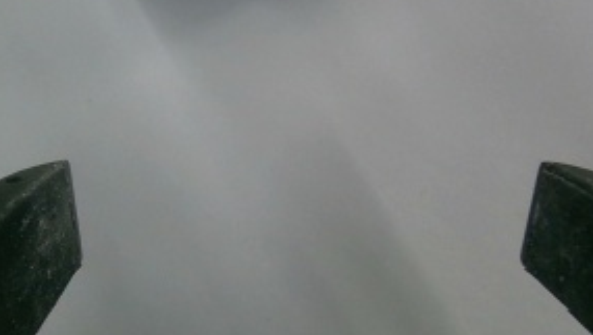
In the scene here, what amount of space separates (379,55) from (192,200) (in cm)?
8.5

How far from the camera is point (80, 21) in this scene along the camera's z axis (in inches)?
6.33

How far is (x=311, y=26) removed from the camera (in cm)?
16.6

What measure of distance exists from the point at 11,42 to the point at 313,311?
0.477ft

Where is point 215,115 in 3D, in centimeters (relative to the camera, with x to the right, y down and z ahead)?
(-2.9, -1.9, 15.9)

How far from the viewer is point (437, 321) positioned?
0.15 meters

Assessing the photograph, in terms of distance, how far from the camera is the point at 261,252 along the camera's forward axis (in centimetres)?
15.4

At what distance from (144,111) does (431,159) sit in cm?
10.3

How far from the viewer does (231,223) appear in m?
0.15

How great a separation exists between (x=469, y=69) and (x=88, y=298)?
15.6 centimetres

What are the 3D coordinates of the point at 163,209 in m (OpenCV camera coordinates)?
(-0.046, 0.014, 0.154)

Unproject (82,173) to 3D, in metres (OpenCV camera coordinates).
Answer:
(-0.075, 0.002, 0.153)

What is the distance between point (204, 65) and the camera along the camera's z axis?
16.1 centimetres

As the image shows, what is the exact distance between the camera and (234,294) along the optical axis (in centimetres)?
15.2

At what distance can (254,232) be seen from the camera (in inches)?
6.09

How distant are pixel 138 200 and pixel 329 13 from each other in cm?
9.7

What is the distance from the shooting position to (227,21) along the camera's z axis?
6.46 inches

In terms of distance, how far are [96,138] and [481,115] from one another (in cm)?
13.7
